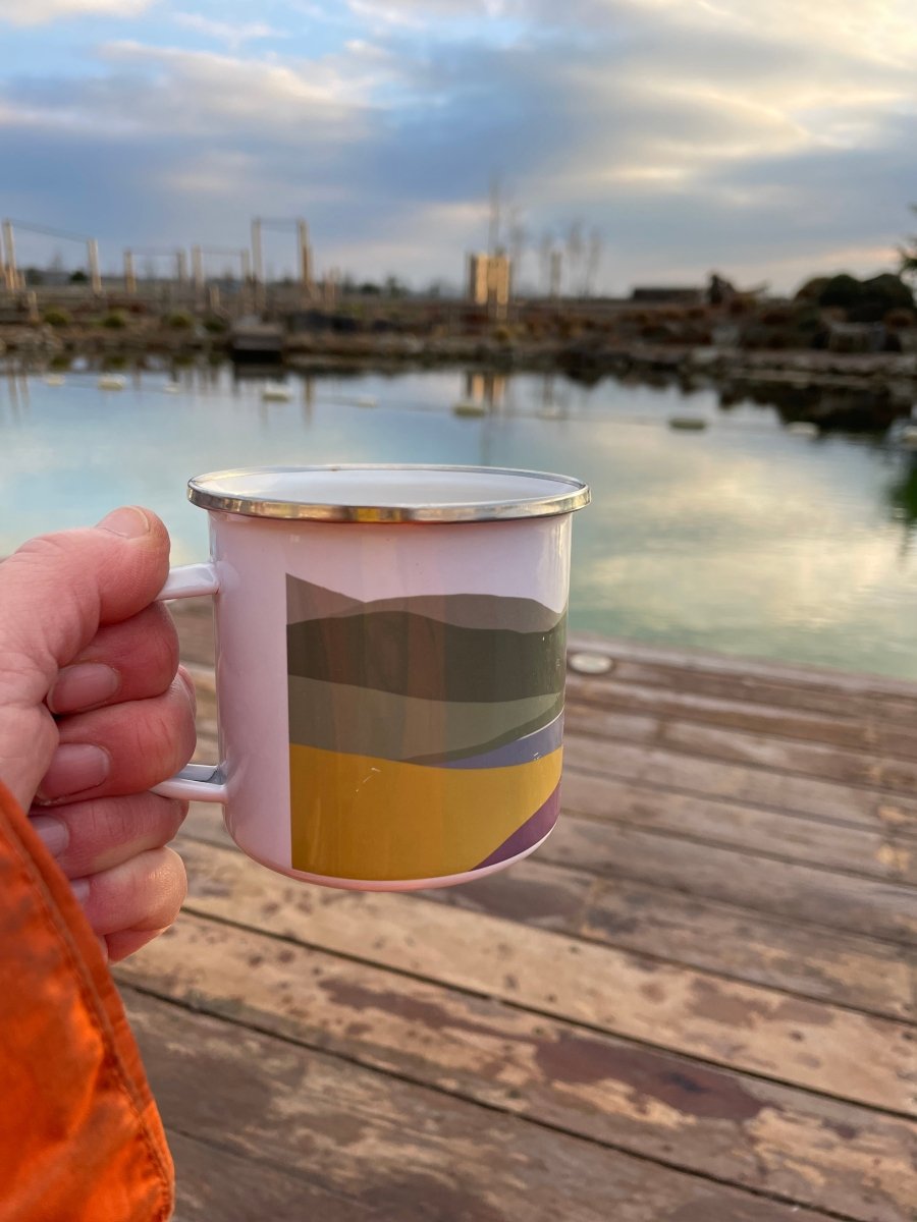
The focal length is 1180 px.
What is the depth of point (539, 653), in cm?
25.4
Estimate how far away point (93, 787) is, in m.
0.255
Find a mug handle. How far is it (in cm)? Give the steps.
Location: (195, 772)
Edge pixels: (190, 564), (195, 799)
Size in the image = sqrt((195 - 190)^2 + (799 - 564)^2) = 235 px
Physical size: about 5.3 cm
Depth = focal length * physical size / size in the image = 1180 * 5.3 / 235 = 26.6 cm
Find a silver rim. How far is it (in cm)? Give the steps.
Location: (390, 511)
Edge pixels: (189, 496), (588, 496)
Size in the image = 588 - 189 = 399 px
Physical size: about 7.9 cm
Depth = focal length * physical size / size in the image = 1180 * 7.9 / 399 = 23.4 cm
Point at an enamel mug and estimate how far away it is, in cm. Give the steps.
Location: (384, 667)
Edge pixels: (380, 887), (387, 469)
Size in the image = sqrt((387 - 380)^2 + (887 - 469)^2) = 418 px
Physical size: about 8.7 cm
Depth = focal length * physical size / size in the image = 1180 * 8.7 / 418 = 24.6 cm
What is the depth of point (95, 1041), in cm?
19.5
